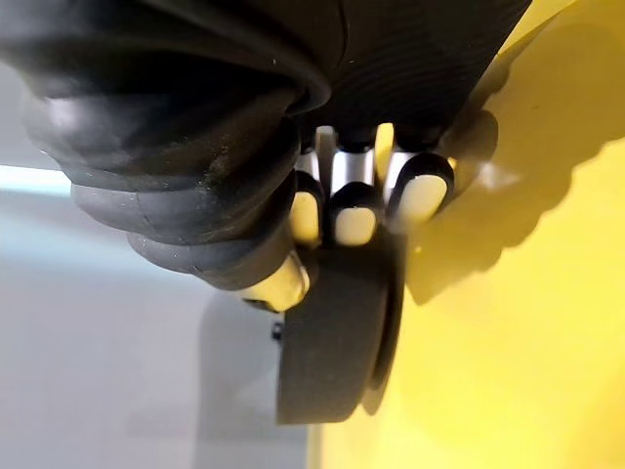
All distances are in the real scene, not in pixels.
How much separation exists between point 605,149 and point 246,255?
0.375ft

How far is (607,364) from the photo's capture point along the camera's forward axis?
83 mm

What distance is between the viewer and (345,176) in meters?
0.132

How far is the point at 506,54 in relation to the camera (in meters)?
0.130

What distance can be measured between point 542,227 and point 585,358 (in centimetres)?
4.5

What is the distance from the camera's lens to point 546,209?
0.350ft

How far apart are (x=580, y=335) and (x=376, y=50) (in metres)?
0.104

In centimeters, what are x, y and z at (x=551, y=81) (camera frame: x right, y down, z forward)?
(9.2, -6.2, 10.9)

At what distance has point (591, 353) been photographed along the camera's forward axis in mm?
88

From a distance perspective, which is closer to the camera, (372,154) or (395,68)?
(395,68)

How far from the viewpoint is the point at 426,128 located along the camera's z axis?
0.338 feet

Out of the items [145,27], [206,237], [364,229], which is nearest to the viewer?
[145,27]

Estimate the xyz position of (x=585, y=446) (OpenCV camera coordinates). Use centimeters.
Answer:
(8.3, 5.9, 8.5)

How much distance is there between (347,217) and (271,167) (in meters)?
0.071

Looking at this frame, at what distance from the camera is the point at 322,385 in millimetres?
187

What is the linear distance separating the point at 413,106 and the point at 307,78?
4.6 cm

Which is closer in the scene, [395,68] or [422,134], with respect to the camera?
[395,68]

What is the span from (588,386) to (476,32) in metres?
0.105

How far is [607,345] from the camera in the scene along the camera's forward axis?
8.4cm

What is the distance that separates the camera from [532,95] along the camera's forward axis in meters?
0.116

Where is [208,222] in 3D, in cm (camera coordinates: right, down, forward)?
(-2.1, -0.5, 6.3)

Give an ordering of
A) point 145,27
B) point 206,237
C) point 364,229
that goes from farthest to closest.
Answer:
point 364,229 → point 206,237 → point 145,27

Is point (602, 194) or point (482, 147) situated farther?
point (482, 147)
